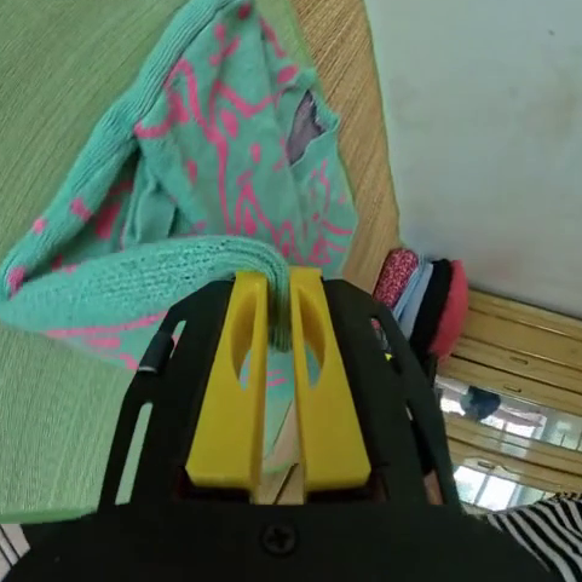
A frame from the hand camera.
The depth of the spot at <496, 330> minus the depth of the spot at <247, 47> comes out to 124 cm.
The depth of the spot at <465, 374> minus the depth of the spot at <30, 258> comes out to 134 cm.
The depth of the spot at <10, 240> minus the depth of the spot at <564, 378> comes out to -118 cm.
